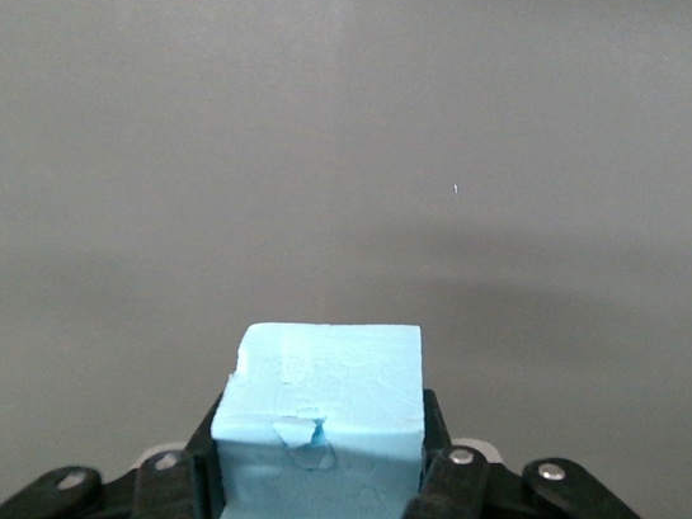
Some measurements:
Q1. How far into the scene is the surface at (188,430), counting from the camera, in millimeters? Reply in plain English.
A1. In this image, the depth of the surface at (188,430) is roughly 618 mm.

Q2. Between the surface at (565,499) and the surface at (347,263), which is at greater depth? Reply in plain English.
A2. Between the surface at (565,499) and the surface at (347,263), the more distant from the lens is the surface at (347,263).

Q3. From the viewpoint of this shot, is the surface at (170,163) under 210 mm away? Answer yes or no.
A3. No.

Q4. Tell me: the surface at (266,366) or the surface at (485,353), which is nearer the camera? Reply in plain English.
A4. Depth-wise, of the surface at (266,366) and the surface at (485,353), the nearer is the surface at (266,366).

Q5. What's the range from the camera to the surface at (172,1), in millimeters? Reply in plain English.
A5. The camera depth at the surface at (172,1) is 469 mm.

